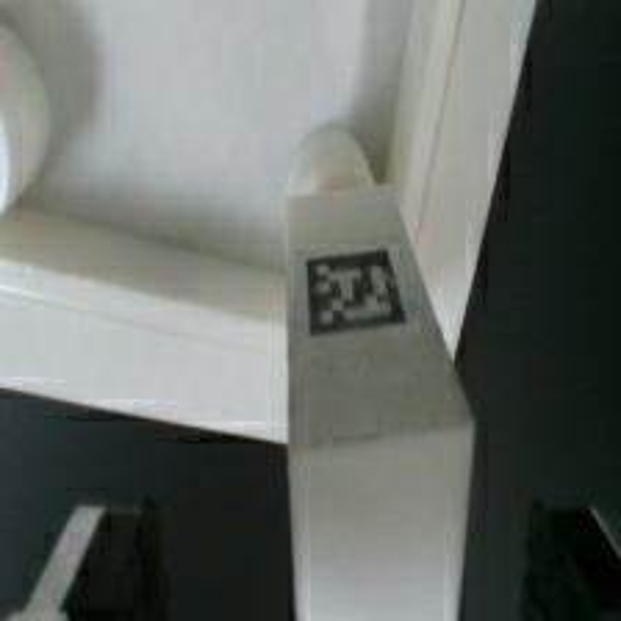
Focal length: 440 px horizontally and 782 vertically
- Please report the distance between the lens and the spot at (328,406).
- about 7.6 centimetres
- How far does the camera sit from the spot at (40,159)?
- about 15.0 centimetres
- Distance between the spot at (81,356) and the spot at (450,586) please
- about 12.2 centimetres
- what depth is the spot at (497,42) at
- about 12.8 centimetres
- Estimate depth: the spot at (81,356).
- about 14.4 centimetres
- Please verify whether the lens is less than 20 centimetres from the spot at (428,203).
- yep
